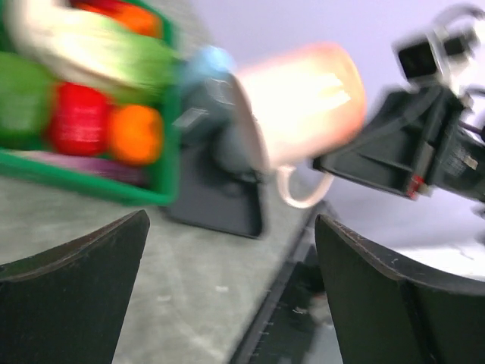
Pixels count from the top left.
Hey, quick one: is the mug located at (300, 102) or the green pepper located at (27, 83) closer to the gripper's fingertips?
the mug
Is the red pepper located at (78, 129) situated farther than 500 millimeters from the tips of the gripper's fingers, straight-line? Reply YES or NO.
NO
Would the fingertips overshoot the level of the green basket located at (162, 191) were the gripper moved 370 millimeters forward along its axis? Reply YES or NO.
YES
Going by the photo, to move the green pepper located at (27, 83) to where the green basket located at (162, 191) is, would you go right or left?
right
